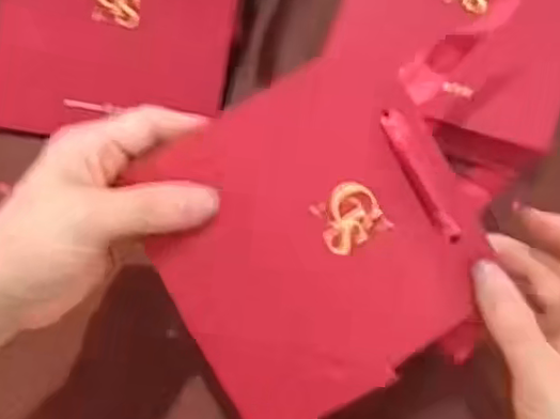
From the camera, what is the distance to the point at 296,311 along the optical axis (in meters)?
0.304

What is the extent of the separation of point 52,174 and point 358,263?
0.140m

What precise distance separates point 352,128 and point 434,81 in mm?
47

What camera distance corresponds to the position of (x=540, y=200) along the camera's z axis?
1.474 feet

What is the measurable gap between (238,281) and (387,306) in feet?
0.228

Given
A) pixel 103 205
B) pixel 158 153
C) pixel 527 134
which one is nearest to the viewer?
pixel 103 205

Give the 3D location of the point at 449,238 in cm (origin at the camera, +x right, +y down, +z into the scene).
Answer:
(7.8, 1.4, 31.7)

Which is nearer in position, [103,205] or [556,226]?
[103,205]

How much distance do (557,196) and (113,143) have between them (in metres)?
0.298

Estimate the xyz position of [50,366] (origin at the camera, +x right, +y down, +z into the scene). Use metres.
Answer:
(-0.149, 0.102, 0.438)

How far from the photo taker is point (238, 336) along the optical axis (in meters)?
0.301

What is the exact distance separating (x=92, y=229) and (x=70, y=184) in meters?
0.020

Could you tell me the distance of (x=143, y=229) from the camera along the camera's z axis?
0.925 ft

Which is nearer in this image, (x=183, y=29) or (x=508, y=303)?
(x=508, y=303)

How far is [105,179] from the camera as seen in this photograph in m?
0.289

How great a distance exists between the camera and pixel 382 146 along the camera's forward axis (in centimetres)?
31.1

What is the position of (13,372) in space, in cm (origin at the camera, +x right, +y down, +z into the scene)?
(-17.0, 10.4, 42.9)

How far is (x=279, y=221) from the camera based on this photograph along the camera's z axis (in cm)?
30.6

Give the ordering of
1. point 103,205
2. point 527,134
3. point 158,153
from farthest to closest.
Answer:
point 527,134 > point 158,153 > point 103,205

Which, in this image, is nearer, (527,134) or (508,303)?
(508,303)

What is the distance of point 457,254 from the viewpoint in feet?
1.044

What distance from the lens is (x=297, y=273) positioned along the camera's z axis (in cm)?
30.6

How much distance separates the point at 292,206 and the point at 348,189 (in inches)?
1.07
